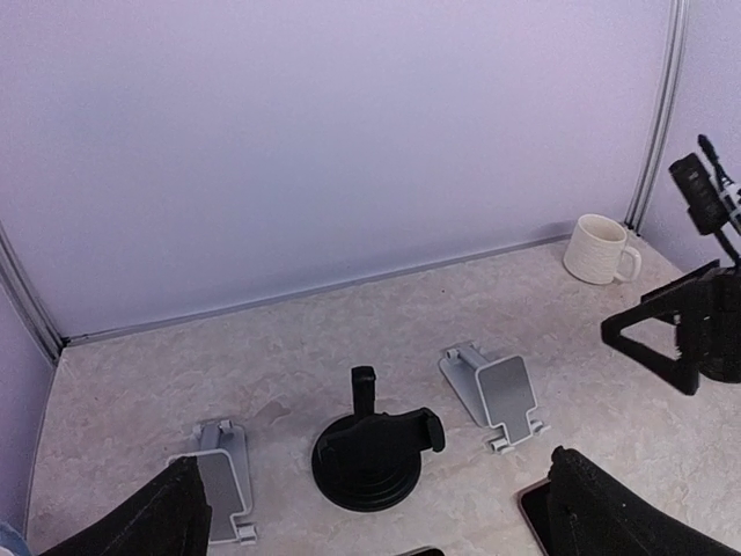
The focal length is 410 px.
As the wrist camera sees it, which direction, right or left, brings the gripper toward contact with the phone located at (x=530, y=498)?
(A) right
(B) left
A
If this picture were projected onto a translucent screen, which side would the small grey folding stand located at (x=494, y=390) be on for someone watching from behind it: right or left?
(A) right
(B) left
B
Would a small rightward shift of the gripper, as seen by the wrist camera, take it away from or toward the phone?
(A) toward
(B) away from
A
